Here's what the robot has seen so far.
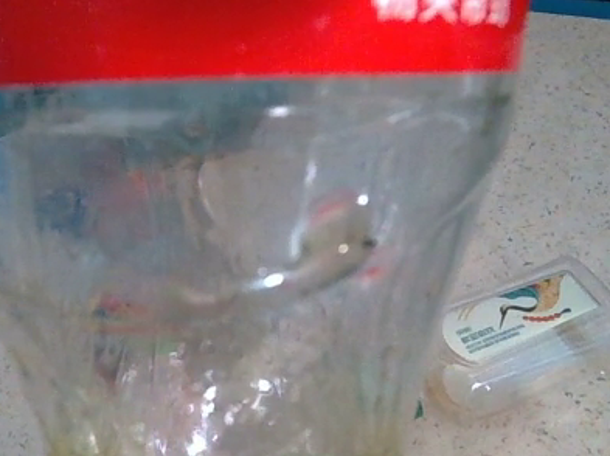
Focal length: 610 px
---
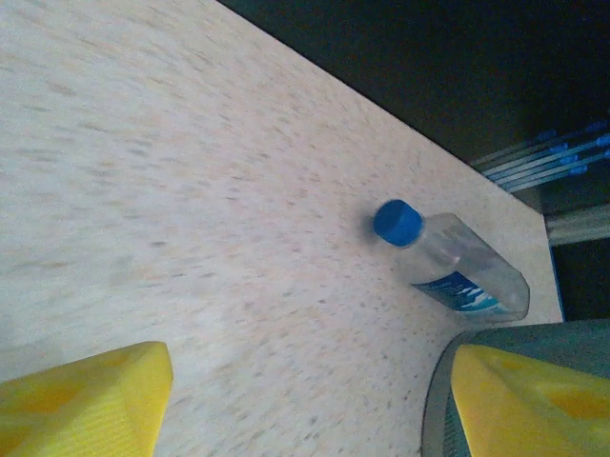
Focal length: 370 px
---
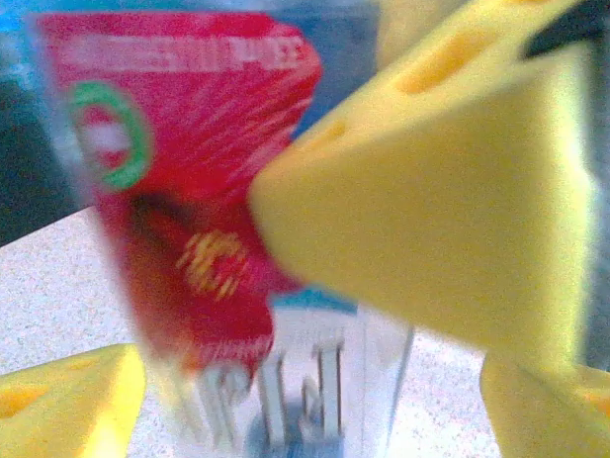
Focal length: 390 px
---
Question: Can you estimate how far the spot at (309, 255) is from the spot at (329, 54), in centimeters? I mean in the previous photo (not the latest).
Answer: 15.7 centimeters

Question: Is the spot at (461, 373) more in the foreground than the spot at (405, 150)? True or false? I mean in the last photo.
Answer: false

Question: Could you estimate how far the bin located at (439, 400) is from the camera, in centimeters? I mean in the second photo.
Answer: 28.1 centimeters

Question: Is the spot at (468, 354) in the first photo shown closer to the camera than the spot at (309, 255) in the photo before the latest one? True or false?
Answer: false

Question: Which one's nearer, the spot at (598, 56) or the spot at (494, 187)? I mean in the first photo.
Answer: the spot at (494, 187)

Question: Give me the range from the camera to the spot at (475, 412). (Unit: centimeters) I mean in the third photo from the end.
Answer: 34.1 centimeters

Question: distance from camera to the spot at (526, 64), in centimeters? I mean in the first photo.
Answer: 56.5 centimeters

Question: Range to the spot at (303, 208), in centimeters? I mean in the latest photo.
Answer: 6.0 centimeters

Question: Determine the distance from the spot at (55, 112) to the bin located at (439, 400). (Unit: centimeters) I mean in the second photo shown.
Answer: 30.5 centimeters

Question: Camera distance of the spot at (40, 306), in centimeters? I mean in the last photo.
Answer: 49.6 centimeters

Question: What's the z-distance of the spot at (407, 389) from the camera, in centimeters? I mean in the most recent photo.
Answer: 45.0 centimeters

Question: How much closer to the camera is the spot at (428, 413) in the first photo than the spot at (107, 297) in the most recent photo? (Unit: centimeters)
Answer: 15.1 centimeters

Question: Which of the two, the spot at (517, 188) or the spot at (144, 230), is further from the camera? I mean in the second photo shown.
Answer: the spot at (517, 188)

